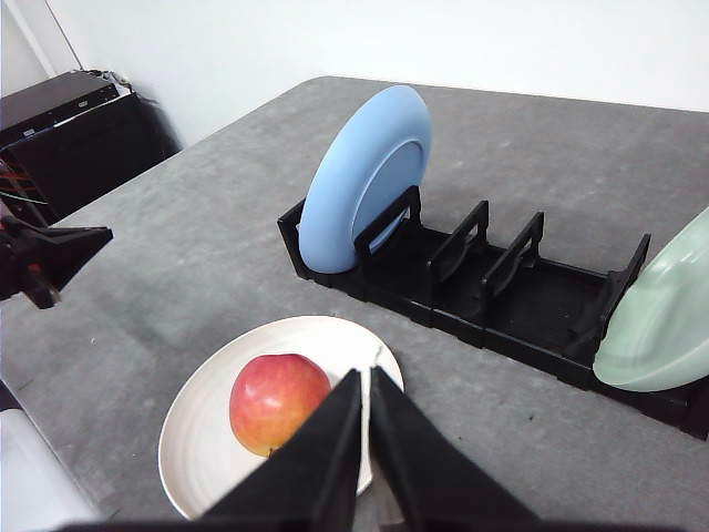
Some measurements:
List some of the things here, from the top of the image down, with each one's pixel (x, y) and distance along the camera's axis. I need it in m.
1. black box: [27, 112], 1.529 m
2. blue plate: [382, 151], 0.426 m
3. black box: [48, 175], 1.545 m
4. black dish rack: [519, 304], 0.460 m
5. green plate: [657, 337], 0.374 m
6. red apple: [271, 396], 0.359 m
7. white plate: [201, 459], 0.400 m

